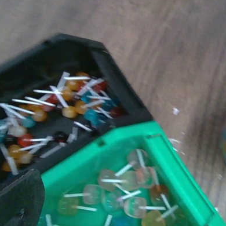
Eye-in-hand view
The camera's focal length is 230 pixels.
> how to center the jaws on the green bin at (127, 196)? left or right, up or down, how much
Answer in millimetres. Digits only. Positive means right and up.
-21, -121
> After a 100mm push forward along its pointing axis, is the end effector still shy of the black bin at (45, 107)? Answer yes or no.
Yes
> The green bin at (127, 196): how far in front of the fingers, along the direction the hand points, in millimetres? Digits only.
101
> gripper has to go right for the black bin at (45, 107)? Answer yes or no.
No
